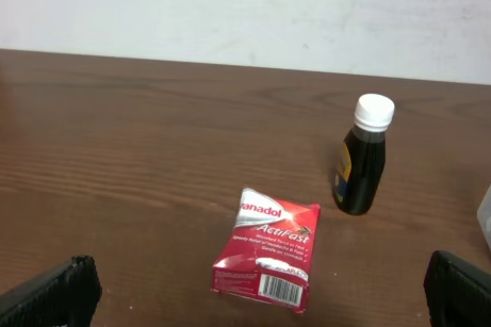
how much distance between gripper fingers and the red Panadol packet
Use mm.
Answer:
153 millimetres
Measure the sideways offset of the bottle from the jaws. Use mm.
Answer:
92 millimetres to the right
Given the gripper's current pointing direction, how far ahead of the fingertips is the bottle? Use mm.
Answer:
186 millimetres
